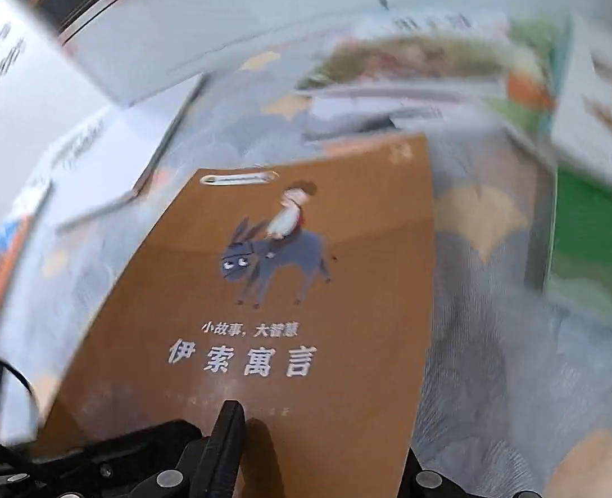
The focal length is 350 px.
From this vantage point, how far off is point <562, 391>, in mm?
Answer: 112 millimetres.
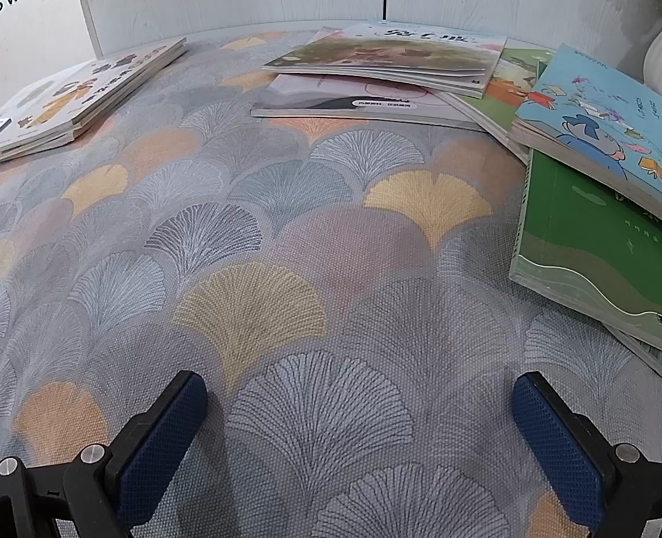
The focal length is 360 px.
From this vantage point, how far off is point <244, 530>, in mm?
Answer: 82 millimetres.
